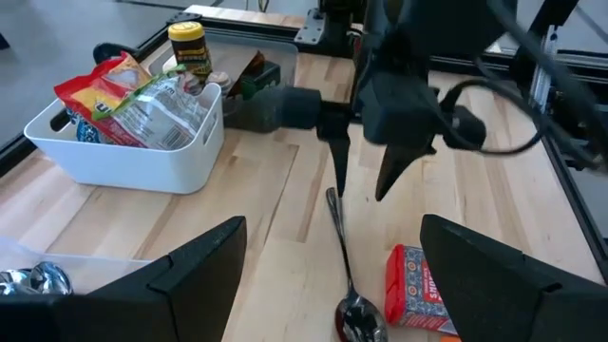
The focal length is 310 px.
> To point the jaws dead-on at the metal spoon at (346,275), how much should they move horizontally and vertically in the gripper's own frame? No need to be exact. Use a full sentence.
To face the metal spoon at (346,275) head-on, the hand should translate 3 cm right and 15 cm down.
> Tell me whether the jaws would still fall short of the metal spoon at (346,275) once pushed 40 cm along their axis. (yes/no)
no
